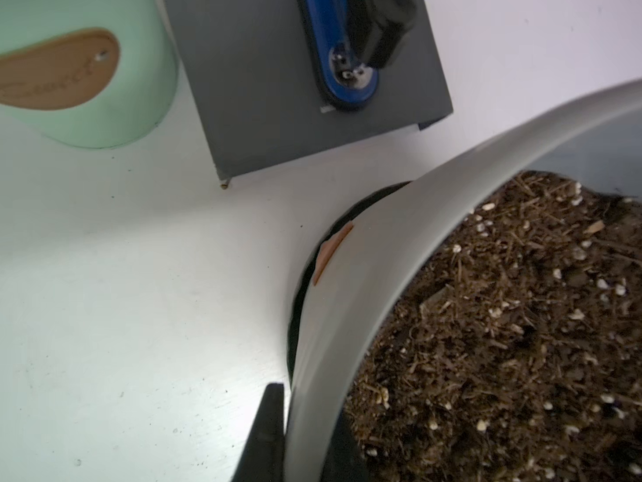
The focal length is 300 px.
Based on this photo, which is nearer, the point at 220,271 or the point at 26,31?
the point at 26,31

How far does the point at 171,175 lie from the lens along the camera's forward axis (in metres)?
0.19

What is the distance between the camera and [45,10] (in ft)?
0.27

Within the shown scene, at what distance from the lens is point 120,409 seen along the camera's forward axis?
0.19 metres

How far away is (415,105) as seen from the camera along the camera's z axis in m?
0.20

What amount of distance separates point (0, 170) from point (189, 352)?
0.16 metres

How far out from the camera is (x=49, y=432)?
177 millimetres

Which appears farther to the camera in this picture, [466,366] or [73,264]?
[73,264]

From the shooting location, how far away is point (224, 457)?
207 mm

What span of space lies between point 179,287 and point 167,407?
0.246 feet

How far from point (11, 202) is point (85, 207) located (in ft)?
0.13

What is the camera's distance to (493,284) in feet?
0.49

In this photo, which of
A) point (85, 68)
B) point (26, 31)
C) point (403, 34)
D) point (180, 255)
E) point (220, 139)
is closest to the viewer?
point (26, 31)

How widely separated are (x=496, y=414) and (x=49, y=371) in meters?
0.26

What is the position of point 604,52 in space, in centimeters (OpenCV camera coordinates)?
(27.6, -17.3, 30.1)

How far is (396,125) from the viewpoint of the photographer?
19.6 centimetres

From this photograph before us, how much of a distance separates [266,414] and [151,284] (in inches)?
5.87

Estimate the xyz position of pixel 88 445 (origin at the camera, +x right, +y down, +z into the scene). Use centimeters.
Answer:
(-14.8, 12.2, 18.3)

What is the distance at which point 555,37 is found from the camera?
0.930 ft

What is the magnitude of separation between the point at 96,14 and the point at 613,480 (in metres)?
0.32

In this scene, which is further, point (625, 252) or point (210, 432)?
point (210, 432)

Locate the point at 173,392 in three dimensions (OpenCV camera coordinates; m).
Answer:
(-0.100, 0.095, 0.196)

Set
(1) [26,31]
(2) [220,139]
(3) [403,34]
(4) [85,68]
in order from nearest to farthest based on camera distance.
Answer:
(1) [26,31] < (4) [85,68] < (3) [403,34] < (2) [220,139]
